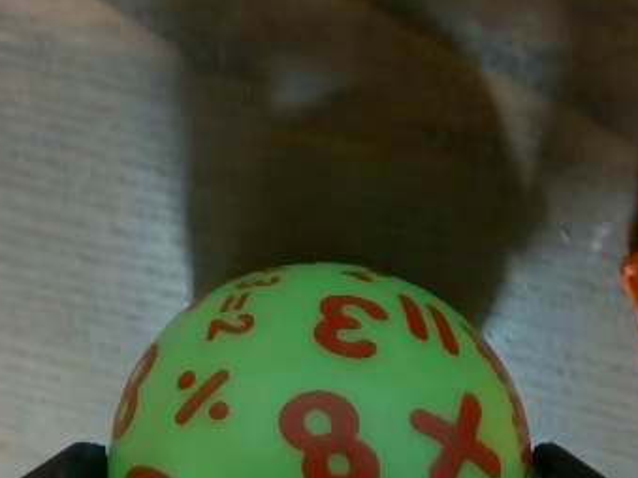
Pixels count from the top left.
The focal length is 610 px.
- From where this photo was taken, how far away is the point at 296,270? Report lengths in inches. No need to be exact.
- About 4 in
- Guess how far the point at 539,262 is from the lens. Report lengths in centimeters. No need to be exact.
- About 11 cm
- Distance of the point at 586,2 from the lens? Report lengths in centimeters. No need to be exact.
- About 9 cm
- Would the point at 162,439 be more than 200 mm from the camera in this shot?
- No
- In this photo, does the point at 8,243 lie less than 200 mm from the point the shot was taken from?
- Yes
